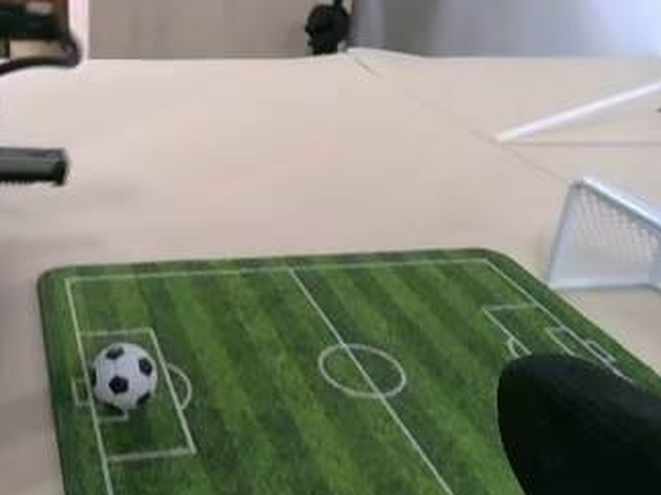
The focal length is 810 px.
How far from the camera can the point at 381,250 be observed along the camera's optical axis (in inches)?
16.38

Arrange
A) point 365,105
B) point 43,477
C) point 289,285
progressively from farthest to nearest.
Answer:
point 365,105 → point 289,285 → point 43,477

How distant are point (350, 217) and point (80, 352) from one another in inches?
7.72

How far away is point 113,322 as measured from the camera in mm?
319

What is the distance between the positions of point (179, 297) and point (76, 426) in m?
0.099

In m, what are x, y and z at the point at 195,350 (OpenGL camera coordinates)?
(-0.053, -0.040, -0.308)

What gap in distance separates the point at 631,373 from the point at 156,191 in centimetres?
25.9

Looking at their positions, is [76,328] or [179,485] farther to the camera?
[76,328]

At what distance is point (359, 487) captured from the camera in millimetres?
249

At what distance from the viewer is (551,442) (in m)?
0.092

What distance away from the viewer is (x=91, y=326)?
0.313 m

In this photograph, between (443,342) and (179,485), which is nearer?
(179,485)

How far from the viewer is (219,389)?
0.937 feet

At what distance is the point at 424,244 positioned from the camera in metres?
0.431

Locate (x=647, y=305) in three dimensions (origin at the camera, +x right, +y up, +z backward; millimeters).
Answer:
(144, -28, -398)

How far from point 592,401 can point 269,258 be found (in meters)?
0.310

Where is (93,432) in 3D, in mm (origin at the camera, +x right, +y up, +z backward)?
(-78, -61, -253)

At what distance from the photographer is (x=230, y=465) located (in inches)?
9.81

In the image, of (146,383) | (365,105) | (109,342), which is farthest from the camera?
(365,105)

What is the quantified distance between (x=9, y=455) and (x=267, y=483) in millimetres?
82

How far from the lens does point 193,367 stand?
0.297 m

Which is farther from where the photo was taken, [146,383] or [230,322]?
[230,322]
